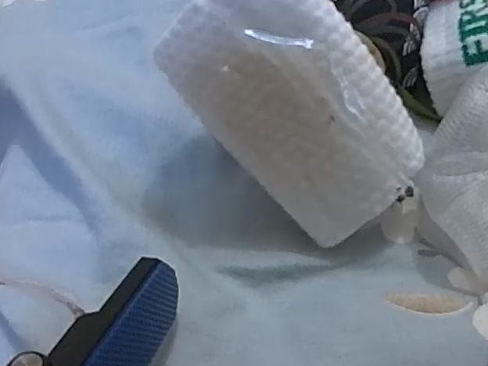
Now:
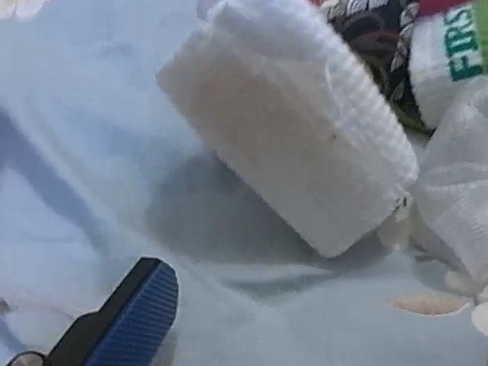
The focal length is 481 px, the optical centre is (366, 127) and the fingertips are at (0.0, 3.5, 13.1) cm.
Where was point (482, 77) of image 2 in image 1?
out of view
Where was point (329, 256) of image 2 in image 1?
[327, 246]
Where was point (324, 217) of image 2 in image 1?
[322, 205]
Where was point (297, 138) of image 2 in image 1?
[296, 120]
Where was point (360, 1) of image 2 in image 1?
out of view
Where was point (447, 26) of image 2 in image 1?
[462, 10]
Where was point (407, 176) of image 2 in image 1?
[410, 164]
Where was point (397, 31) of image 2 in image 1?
[410, 14]
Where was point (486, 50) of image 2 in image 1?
out of view
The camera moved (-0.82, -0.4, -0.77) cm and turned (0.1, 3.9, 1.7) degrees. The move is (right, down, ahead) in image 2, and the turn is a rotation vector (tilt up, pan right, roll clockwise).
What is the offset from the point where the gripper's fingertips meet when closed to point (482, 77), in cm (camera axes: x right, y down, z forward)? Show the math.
In image 1: out of view, so can't triangulate
Estimated depth ≈ 15.7 cm
Right of the camera = (x - centre x) × depth / focal length = (482 - 366) × 15.7 / 481 = 3.8 cm
Down from the camera = (y - centre y) × depth / focal length = (77 - 127) × 15.7 / 481 = -1.6 cm
Offset = (right, down, depth) - fingertips = (3.8, -1.6, 15.7) - (0.0, 3.5, 13.1) = (3.8, -5.1, 2.6) cm
Would the fingertips close on that exact spot? no
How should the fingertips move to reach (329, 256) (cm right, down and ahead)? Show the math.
In image 1: (327, 246)
Lens distortion: small
Corrected for the turn = (327, 246) rotated by (-0.1, -3.9, -1.7) degrees = (297, 249)
Shift in x = 297 - 329 = -32 px
Pixels from centre = 297 - 366 = -69 px
Depth = (focal length × move right - pixels from centre × move ahead) / shift = (481 × (-0.82) - (-69) × (-0.77)) / (-32) = (-394.42 - 53.13) / (-32) = -447.55 / (-32) = 14.0 cm
Right of the camera = (x - centre x) × depth / focal length = (329 - 366) × 14.0 / 481 = -1.1 cm
Down from the camera = (y - centre y) × depth / focal length = (256 - 127) × 14.0 / 481 = 3.8 cm
Offset = (right, down, depth) - fingertips = (-1.1, 3.8, 14.0) - (0.0, 3.5, 13.1) = (-1.1, 0.3, 0.9) cm
Would the fingertips close on that exact spot? maybe
